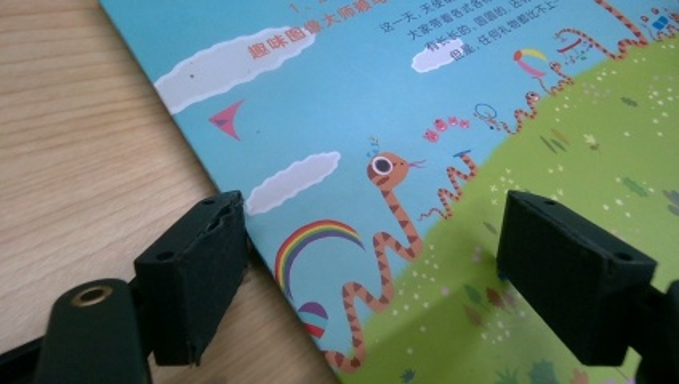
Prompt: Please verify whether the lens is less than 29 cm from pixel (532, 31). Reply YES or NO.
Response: YES

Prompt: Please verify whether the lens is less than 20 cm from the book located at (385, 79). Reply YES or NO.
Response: YES

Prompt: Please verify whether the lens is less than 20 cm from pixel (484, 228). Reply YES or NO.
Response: YES

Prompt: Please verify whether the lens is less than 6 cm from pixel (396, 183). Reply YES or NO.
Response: NO

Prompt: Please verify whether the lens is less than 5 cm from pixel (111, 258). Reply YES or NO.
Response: NO

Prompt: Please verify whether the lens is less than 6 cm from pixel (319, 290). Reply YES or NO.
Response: NO

